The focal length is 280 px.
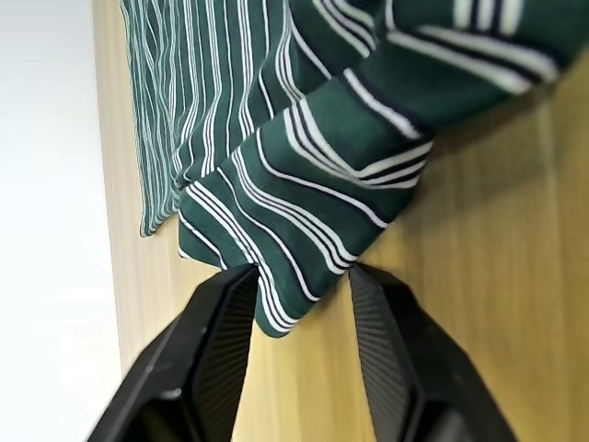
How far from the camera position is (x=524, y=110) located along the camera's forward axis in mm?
67

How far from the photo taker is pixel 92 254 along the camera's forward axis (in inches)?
23.76

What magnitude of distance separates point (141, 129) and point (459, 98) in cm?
34.7

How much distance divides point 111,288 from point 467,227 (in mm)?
710

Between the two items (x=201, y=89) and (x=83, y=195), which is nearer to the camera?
(x=201, y=89)

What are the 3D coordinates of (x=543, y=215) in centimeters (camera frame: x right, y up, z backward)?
(5.9, 0.6, -6.6)

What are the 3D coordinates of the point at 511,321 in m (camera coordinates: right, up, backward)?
(0.057, -0.022, -0.074)

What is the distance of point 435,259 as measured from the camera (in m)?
0.09

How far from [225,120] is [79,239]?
608 millimetres

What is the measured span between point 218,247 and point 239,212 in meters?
0.03

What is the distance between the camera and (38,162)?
1.850ft

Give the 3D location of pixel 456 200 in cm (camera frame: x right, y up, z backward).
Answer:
(4.6, 1.1, -8.0)

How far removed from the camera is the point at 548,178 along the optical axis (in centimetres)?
6.5

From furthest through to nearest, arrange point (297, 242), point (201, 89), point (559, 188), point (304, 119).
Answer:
point (201, 89) > point (297, 242) > point (304, 119) > point (559, 188)

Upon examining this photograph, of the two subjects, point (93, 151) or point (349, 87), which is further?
point (93, 151)

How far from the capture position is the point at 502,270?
0.242 ft

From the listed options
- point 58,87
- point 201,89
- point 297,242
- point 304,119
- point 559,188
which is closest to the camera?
point 559,188

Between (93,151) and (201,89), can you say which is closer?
(201,89)

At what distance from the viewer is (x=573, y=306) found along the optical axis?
0.06m

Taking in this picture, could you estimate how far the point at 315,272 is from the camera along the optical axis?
11.4 centimetres

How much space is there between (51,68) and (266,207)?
0.77 meters

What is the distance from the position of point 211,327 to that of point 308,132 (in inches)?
2.43

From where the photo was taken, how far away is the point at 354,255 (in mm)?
102
